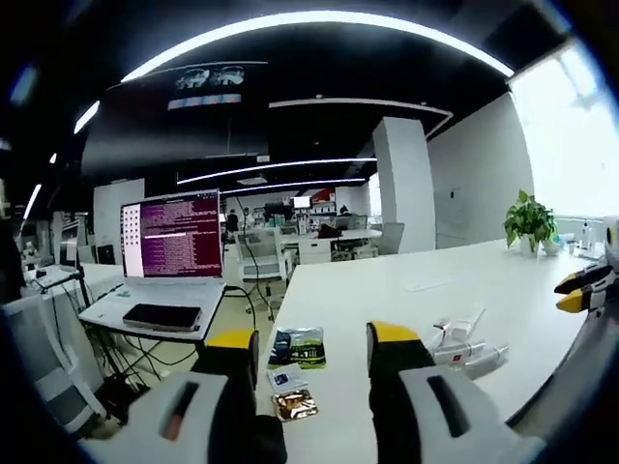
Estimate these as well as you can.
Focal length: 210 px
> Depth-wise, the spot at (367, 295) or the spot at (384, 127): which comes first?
The spot at (367, 295).
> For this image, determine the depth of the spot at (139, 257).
Approx. 1.4 feet.
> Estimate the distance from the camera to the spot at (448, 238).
Approx. 10.9 feet.
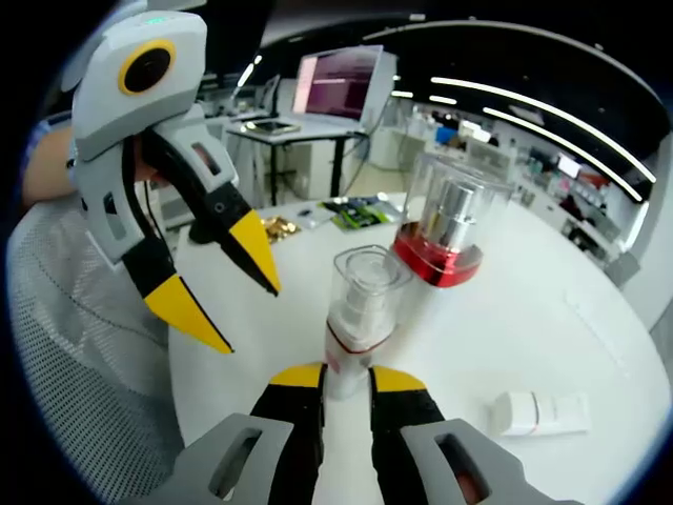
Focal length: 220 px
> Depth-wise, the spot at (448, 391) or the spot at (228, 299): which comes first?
The spot at (448, 391).
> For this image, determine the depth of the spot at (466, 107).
Approx. 10.7 feet.
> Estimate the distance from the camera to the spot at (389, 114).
Approx. 10.4 feet.
